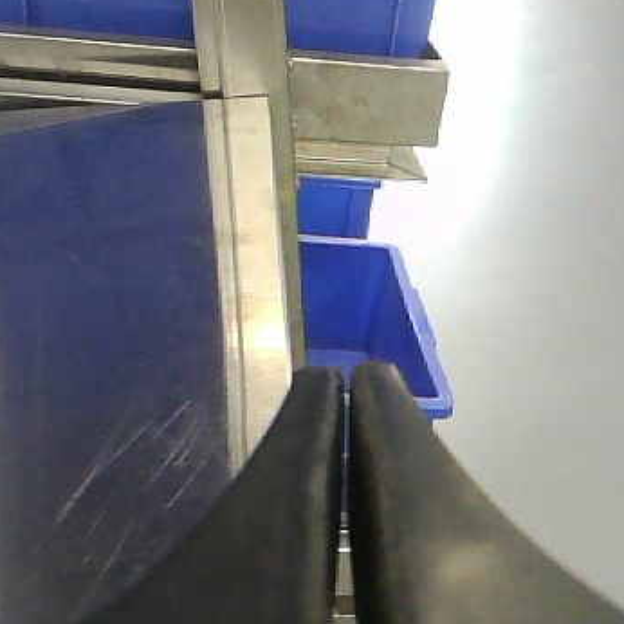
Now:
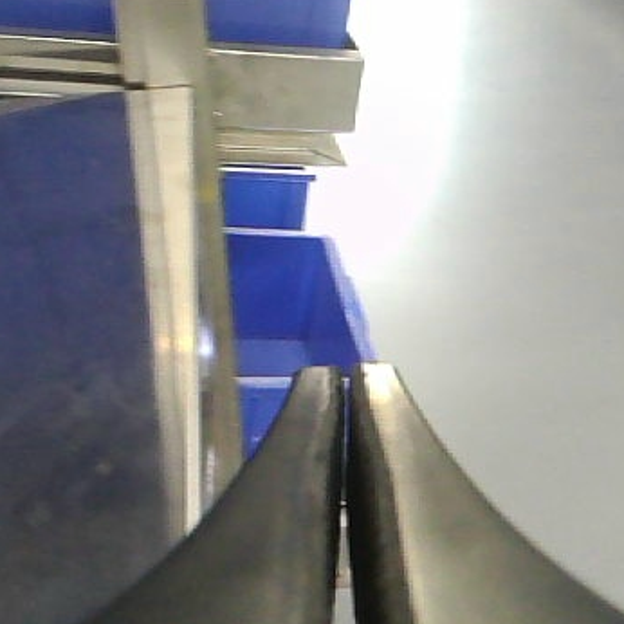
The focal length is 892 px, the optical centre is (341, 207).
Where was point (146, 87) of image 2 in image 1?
[224, 96]
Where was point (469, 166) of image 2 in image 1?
[529, 174]
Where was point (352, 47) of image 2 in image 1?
[435, 57]
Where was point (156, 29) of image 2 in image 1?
[234, 35]
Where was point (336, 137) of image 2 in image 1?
[416, 151]
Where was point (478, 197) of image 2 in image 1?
[538, 206]
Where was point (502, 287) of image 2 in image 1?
[563, 300]
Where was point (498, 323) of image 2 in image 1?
[559, 337]
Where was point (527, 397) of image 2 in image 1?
[589, 416]
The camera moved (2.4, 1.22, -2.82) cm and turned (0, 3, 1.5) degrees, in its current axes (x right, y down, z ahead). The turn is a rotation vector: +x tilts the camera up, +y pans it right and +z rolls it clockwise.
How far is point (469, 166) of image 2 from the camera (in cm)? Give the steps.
In image 1: (529, 174)
Lens distortion: small
Corrected for the turn = (529, 174) rotated by (0, -3, -1.5) degrees = (480, 170)
Shift in x = 480 - 469 = 11 px
Pixels from centre = 480 - 341 = 139 px
Depth = (focal length × move right - pixels from centre × move ahead) / shift = (892 × 2.4 - 139 × (-2.82)) / 11 = (2140.8 - (-391.98)) / 11 = 2532.78 / 11 = 230.3 cm
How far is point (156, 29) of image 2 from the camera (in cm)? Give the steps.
In image 1: (234, 35)
Lens distortion: small
Corrected for the turn = (234, 35) rotated by (0, -3, -1.5) degrees = (182, 37)
Shift in x = 182 - 156 = 26 px
Pixels from centre = 182 - 341 = -159 px
Depth = (focal length × move right - pixels from centre × move ahead) / shift = (892 × 2.4 - (-159) × (-2.82)) / 26 = (2140.8 - 448.38) / 26 = 1692.42 / 26 = 65.1 cm
